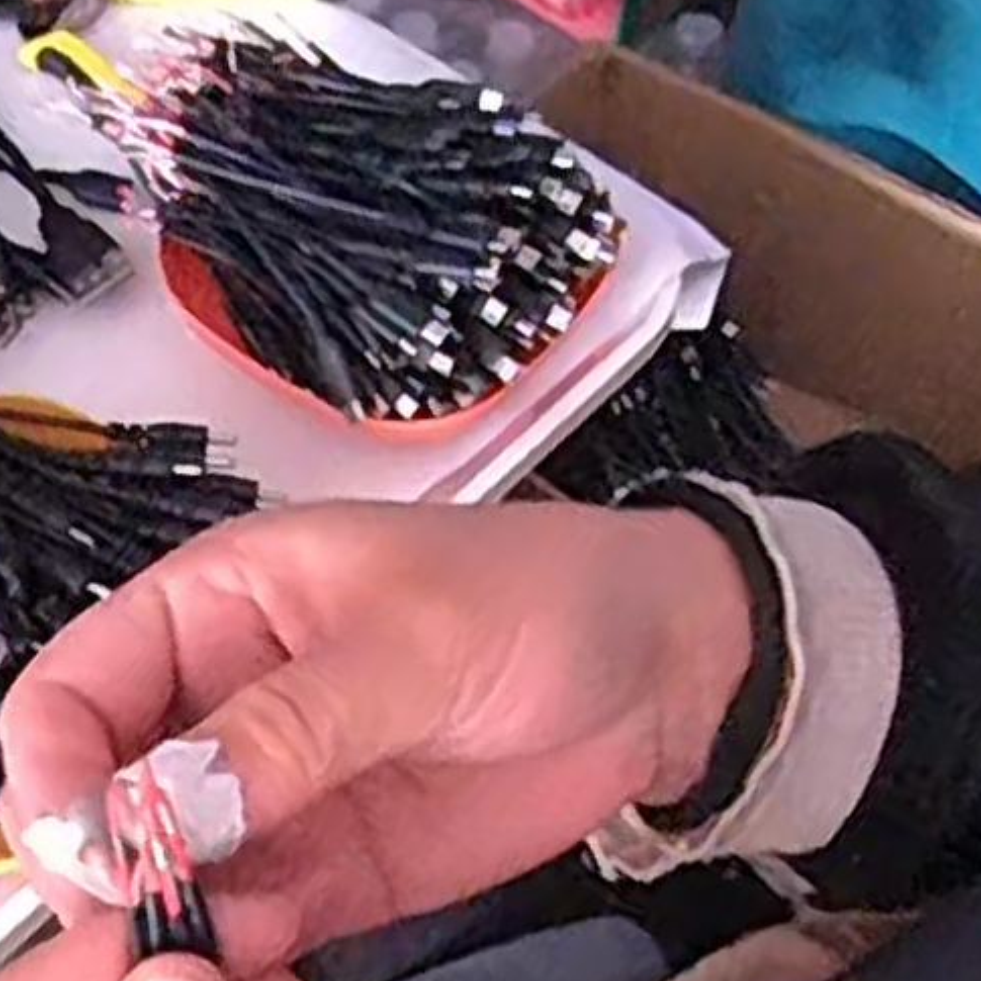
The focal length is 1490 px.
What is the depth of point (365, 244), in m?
0.474
